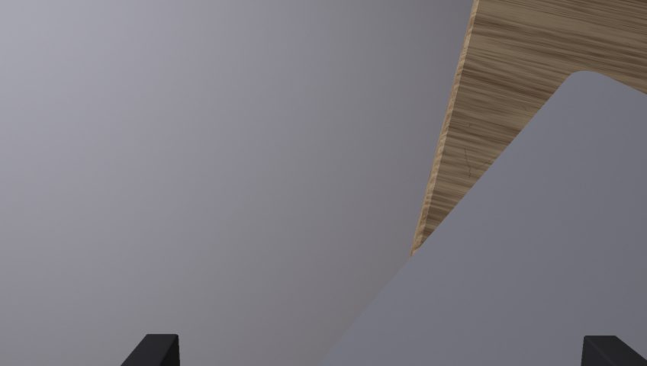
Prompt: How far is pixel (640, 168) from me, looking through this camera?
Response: I'd say 239 millimeters.

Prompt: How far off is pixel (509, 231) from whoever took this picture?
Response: 213 millimeters.

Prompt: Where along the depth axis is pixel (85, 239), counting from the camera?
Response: About 1058 millimeters from the camera.

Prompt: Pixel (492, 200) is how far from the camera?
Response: Pixel (492, 200) sits about 223 millimeters away.

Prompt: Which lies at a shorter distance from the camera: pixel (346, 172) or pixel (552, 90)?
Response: Pixel (552, 90), by the look of it.

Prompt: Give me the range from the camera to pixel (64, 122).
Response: That's 1263 millimeters.

